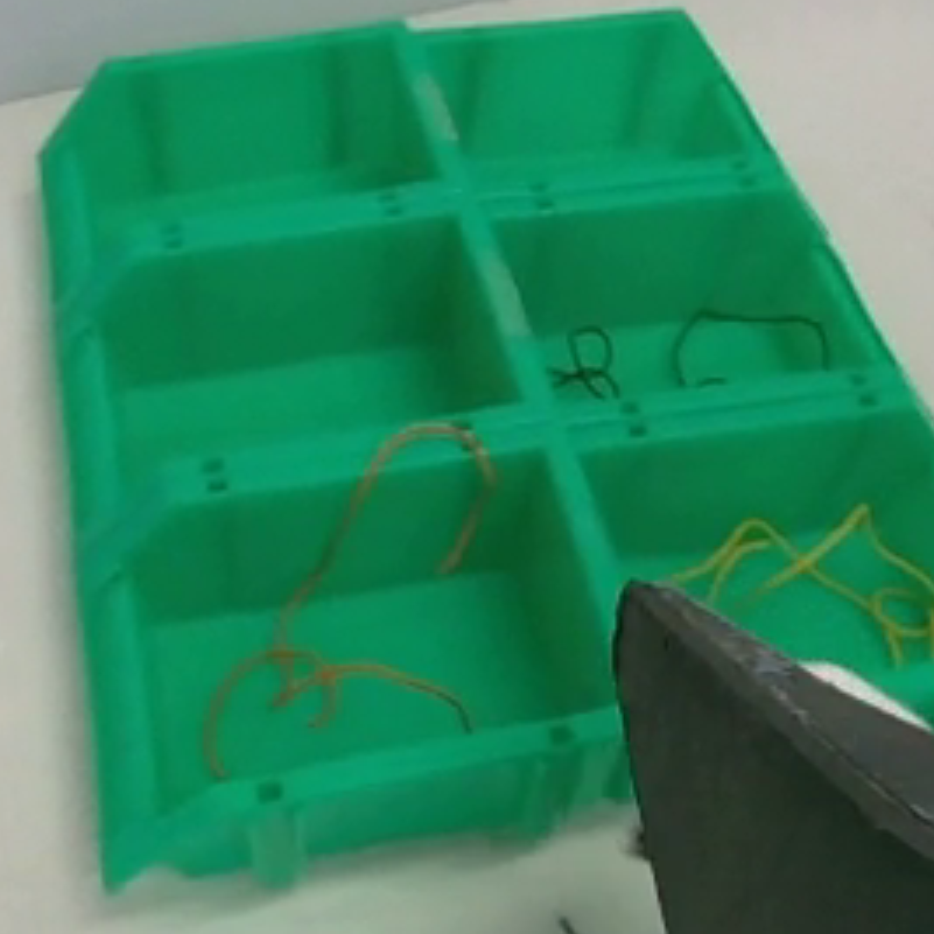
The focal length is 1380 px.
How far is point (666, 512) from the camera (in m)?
0.520
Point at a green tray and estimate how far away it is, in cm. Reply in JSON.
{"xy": [330, 243], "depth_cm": 54.9}
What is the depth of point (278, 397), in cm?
59.1
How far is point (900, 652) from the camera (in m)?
0.519
